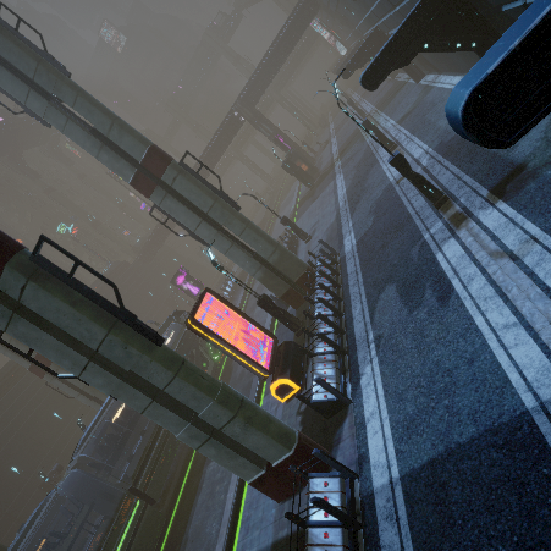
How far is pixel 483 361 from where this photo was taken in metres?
8.44

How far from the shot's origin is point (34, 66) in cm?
1630

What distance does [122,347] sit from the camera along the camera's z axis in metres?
8.59

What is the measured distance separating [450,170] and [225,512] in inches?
611

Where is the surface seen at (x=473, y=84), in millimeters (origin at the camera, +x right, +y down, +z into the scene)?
(1855, -1781, 4097)

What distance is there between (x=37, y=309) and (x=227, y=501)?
10.1 metres

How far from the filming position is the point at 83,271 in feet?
231

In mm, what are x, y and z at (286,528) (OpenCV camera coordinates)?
(273, 6648, 9698)

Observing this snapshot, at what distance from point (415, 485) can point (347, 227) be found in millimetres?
16360

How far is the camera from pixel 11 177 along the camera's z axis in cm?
6822

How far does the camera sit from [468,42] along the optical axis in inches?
569

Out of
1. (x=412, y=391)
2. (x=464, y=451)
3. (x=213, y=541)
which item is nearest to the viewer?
(x=464, y=451)

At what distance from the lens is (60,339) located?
28.7 ft

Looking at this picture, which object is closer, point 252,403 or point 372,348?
point 252,403

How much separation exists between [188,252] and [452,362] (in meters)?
65.1

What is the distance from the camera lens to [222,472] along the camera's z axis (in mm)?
17582

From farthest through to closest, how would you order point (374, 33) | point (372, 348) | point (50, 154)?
point (50, 154)
point (374, 33)
point (372, 348)

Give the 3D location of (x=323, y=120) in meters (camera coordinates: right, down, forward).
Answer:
(7.72, -26.03, 70.68)

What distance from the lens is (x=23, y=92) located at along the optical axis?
16.8 meters

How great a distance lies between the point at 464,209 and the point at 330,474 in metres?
9.33

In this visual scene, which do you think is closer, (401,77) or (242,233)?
(242,233)

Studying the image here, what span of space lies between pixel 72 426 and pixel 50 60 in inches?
1212

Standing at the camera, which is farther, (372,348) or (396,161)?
(396,161)
